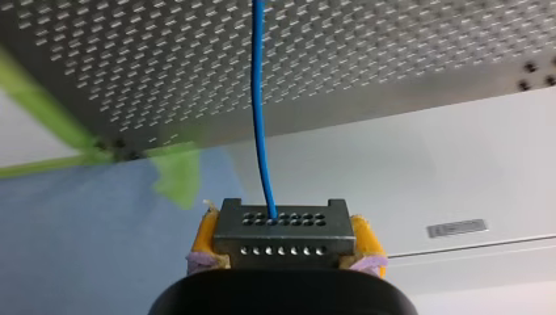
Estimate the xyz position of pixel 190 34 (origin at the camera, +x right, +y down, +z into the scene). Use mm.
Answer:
(-85, -128, 380)

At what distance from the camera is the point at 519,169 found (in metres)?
0.886

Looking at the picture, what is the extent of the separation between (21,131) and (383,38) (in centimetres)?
44.7

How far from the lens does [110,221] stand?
2.356 feet

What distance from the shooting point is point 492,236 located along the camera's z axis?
829mm

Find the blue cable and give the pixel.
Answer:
(258, 99)

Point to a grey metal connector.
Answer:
(282,229)

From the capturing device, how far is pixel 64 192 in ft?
2.169

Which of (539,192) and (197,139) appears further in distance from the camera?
(539,192)

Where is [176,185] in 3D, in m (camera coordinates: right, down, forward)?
(-0.141, 0.023, 0.540)

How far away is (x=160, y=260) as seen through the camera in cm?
80.1

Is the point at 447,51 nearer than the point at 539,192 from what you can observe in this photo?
Yes

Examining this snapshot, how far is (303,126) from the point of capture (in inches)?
19.96

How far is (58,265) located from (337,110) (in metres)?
0.644

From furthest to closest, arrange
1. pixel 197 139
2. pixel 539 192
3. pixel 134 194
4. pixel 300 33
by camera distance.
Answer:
1. pixel 539 192
2. pixel 134 194
3. pixel 197 139
4. pixel 300 33

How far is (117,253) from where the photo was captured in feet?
2.545

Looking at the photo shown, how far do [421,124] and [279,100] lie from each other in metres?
0.453

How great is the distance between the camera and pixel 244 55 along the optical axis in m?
0.404

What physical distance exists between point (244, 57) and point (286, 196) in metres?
0.590
